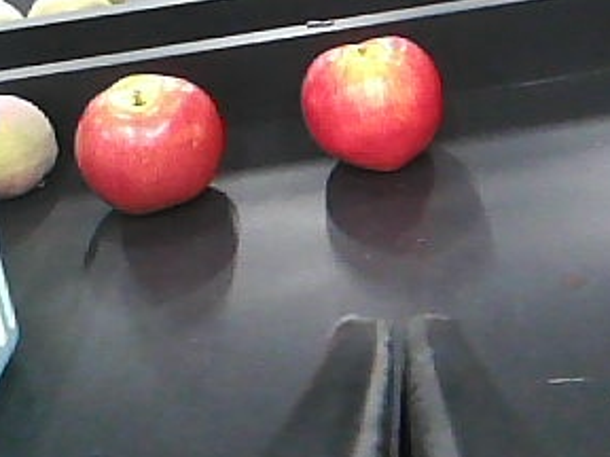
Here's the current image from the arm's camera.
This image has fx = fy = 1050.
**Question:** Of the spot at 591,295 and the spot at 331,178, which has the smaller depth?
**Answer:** the spot at 591,295

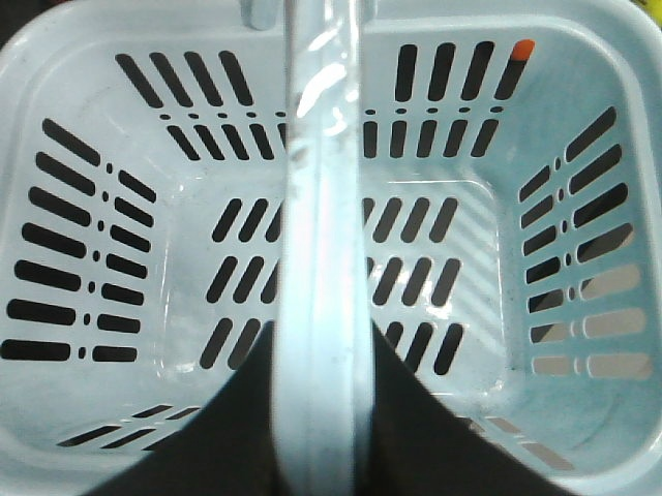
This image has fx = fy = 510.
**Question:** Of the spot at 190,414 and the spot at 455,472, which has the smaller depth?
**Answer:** the spot at 455,472

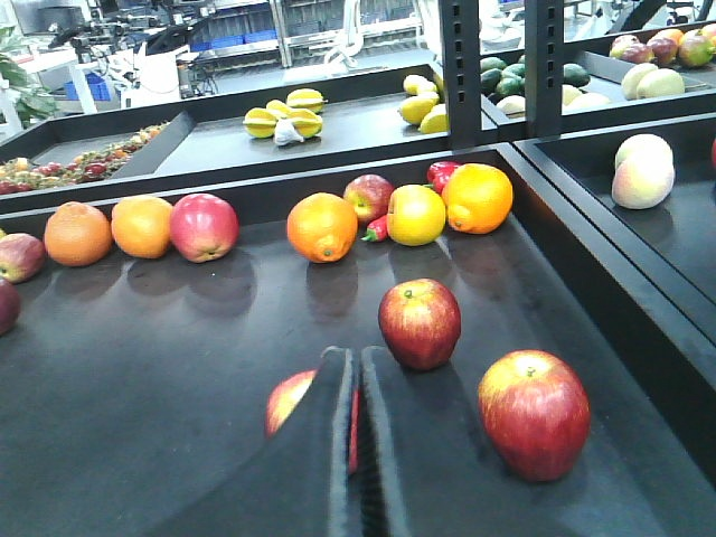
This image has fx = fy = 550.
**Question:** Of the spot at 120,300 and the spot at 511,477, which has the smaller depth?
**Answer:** the spot at 511,477

